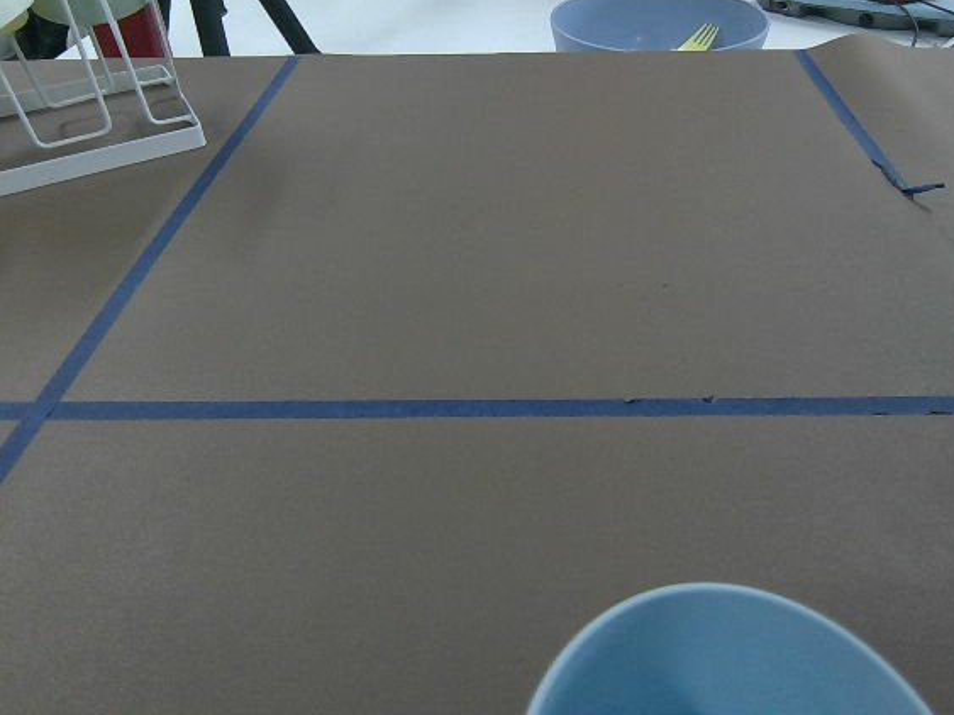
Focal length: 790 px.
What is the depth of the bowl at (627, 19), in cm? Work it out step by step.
Actual span ≈ 19.5 cm
Edges: (551, 19), (766, 17)
Span in the image = √((766 − 551)² + (19 − 17)²) = 215 px
Depth = focal length × actual span ÷ span in the image = 790 × 19.5 ÷ 215 = 71.7 cm
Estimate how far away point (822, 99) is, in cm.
54.9
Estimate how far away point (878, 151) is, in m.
0.48
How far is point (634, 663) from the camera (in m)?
0.17
